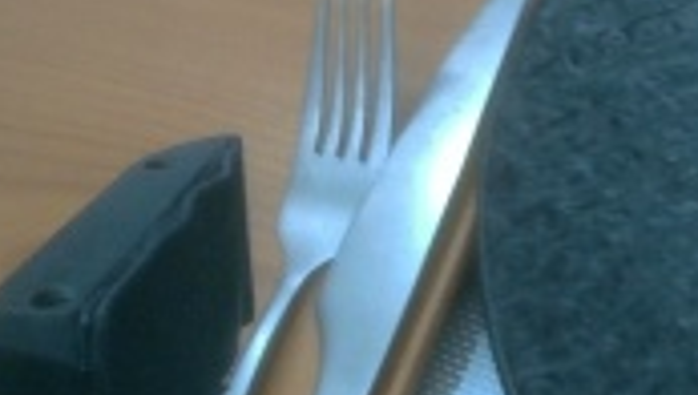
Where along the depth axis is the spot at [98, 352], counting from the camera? 70 mm.
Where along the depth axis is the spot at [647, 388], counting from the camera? 141 mm.
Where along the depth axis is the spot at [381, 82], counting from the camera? 209 mm.
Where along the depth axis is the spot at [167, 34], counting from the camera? 253 mm.
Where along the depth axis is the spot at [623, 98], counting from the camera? 169 mm.
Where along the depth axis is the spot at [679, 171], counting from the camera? 161 mm.
